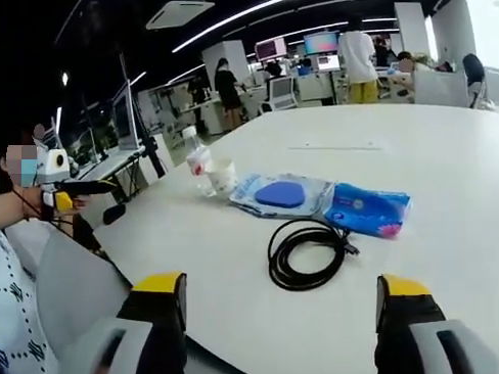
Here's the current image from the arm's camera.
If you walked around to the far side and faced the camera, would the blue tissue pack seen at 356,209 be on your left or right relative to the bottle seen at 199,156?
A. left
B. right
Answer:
A
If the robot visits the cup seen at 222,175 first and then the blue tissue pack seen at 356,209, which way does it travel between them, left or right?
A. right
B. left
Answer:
A
